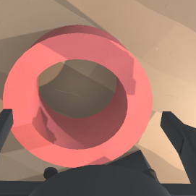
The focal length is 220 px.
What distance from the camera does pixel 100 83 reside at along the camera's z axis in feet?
0.689

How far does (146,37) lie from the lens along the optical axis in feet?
0.637

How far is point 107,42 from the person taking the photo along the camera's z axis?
0.476 ft

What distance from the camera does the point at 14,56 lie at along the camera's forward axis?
191mm

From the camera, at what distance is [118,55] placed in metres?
0.150

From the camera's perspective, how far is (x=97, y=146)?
18.1 centimetres

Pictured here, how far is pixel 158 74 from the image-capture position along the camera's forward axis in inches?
8.30
